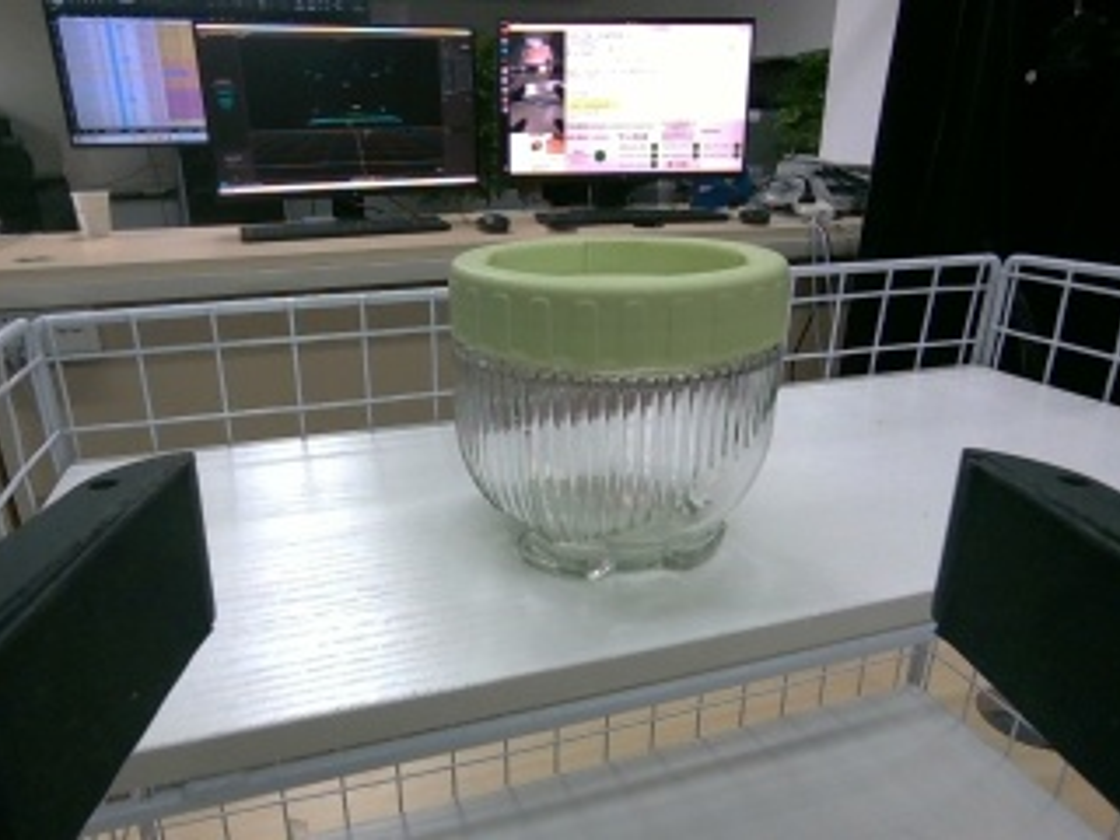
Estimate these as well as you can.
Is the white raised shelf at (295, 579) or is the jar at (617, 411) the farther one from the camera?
Farther: the white raised shelf
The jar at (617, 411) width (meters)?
0.072 meters, roughly.
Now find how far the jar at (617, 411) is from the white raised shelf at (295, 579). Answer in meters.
That's roughly 0.090 meters.
